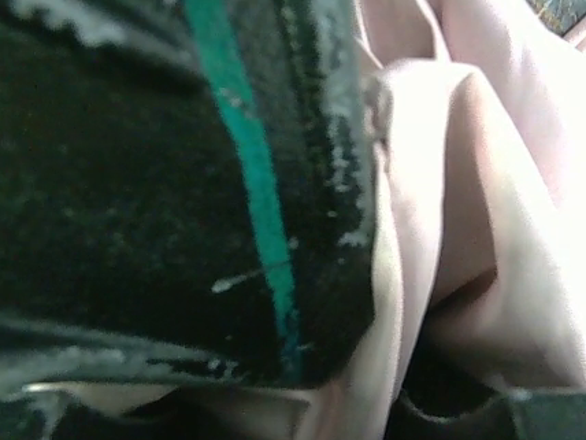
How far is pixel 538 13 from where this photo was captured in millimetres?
132

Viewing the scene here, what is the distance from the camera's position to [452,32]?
101 millimetres

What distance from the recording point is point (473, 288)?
3.38 inches

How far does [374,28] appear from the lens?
112 millimetres

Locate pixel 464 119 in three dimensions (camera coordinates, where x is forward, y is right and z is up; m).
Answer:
(0.080, 0.026, 0.015)

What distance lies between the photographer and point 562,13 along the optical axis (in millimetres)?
133

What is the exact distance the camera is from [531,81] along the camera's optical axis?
0.302 ft

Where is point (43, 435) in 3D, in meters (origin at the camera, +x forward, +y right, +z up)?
(0.033, -0.015, -0.013)

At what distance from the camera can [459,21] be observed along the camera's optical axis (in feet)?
0.330

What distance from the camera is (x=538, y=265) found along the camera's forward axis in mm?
79

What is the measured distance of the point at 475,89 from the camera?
0.081 meters

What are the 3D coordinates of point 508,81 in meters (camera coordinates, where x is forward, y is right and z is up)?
(0.093, 0.038, 0.024)
